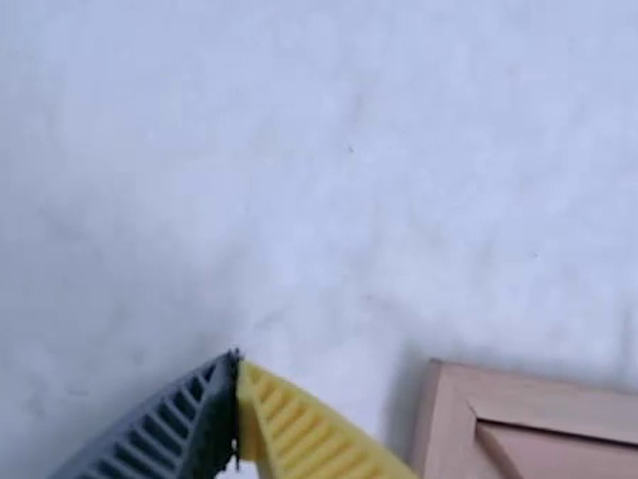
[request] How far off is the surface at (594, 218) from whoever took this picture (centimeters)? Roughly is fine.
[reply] Close to 13 centimeters.
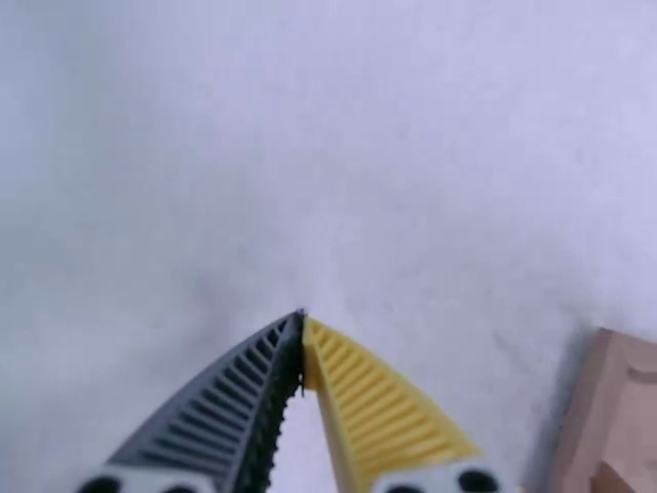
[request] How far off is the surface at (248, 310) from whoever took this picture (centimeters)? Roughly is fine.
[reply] Close to 14 centimeters.
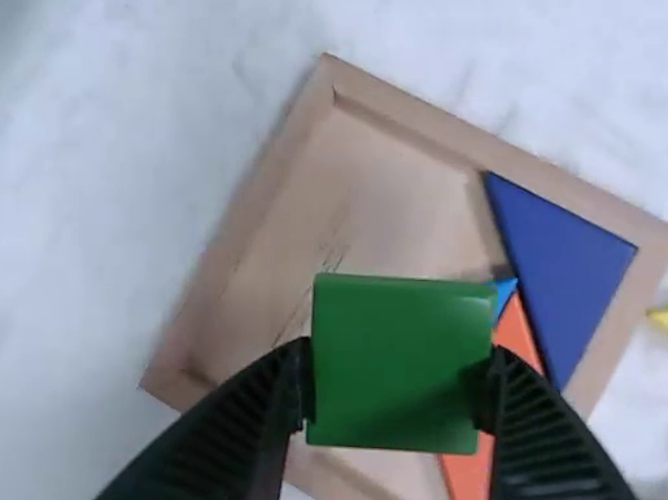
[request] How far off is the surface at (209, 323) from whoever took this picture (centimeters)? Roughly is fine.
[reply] Close to 19 centimeters.
